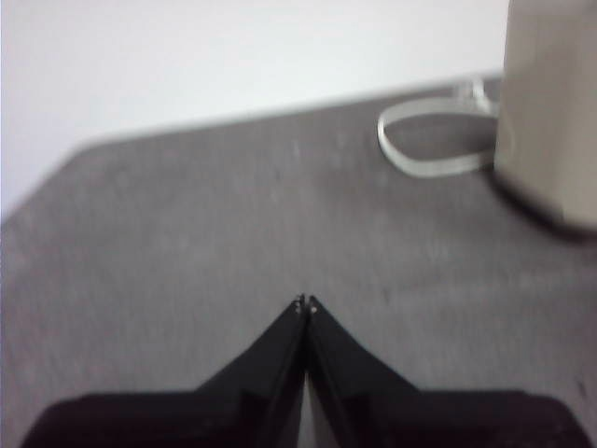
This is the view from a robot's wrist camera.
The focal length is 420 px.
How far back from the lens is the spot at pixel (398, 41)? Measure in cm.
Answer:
72.6 centimeters
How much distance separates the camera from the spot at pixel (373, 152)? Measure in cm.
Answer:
53.9 centimeters
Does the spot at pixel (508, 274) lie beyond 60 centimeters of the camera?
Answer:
nope
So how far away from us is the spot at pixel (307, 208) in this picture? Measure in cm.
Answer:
44.0 centimeters
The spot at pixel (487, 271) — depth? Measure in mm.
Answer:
318 millimeters
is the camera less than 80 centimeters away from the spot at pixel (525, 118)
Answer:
yep
